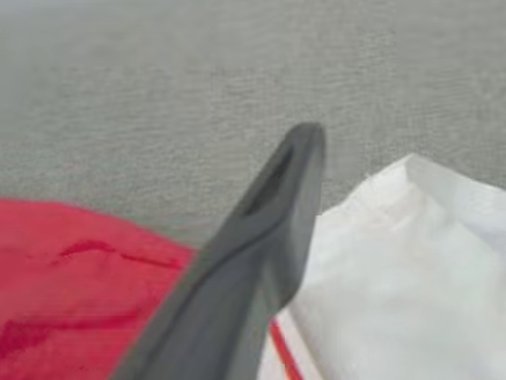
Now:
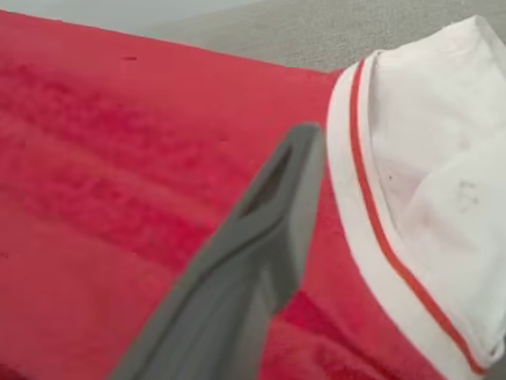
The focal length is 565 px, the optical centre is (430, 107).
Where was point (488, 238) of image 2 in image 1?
out of view
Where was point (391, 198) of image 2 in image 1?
out of view
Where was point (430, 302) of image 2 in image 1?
out of view
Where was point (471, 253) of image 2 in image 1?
out of view
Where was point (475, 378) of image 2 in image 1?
out of view
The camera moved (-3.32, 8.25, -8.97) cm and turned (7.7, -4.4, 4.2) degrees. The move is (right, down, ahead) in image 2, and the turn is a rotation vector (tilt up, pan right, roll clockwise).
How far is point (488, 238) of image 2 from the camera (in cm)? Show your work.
Match in image 1: out of view, so can't triangulate
Depth ≈ 19.0 cm
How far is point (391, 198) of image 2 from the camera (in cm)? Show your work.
Match in image 1: out of view, so can't triangulate
Depth ≈ 21.1 cm
